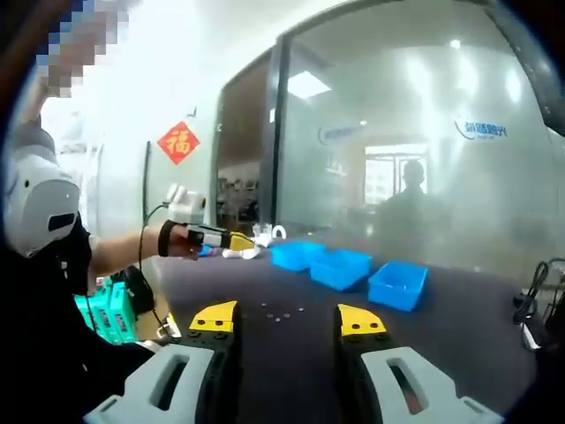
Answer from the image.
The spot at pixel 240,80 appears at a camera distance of 1.415 meters.
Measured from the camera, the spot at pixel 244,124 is 1.394 meters away.
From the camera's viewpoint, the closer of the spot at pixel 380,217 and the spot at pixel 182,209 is the spot at pixel 182,209.
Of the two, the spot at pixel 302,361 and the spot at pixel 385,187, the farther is the spot at pixel 385,187.
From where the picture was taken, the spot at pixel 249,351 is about 0.218 meters away.
